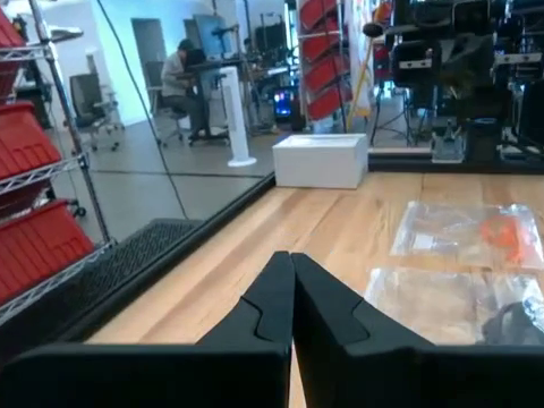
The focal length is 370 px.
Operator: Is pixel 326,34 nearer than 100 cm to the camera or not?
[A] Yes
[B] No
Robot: [B] No
